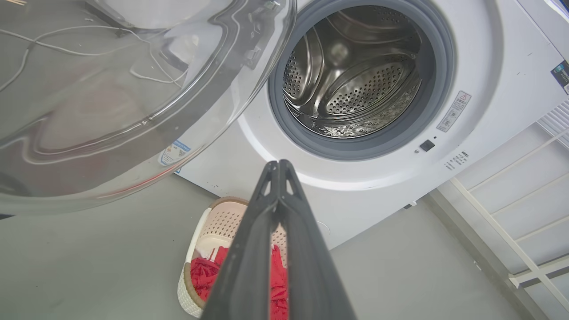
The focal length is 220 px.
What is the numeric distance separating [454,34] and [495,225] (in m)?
1.75

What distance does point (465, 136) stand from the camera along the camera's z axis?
435 millimetres

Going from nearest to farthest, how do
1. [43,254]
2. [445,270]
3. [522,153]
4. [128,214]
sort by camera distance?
[43,254]
[128,214]
[445,270]
[522,153]

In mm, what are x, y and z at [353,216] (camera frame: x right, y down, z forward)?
(197, 175, 611)

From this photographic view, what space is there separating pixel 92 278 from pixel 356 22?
3.025 ft

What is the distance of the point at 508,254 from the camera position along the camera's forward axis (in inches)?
54.54

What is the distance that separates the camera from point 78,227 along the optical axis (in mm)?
451

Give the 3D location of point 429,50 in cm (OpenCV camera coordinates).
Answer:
(26.0, -18.4, 38.0)

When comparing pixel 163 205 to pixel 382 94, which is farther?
pixel 382 94

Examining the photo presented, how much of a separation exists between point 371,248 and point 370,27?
2.737 ft

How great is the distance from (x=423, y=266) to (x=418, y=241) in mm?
151

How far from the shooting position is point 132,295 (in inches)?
16.81

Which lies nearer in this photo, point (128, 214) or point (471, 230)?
point (128, 214)

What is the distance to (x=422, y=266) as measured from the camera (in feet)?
3.40

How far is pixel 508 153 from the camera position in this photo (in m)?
1.40

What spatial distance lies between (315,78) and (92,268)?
2.645ft

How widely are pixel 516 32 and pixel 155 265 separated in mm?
804

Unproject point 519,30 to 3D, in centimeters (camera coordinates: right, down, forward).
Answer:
(37.3, -19.5, 31.9)

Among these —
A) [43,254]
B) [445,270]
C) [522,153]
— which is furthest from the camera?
[522,153]

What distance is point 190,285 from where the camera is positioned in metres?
0.35

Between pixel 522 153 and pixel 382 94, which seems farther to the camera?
pixel 522 153

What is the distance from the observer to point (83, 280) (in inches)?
15.77

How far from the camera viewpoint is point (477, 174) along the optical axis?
153.9cm
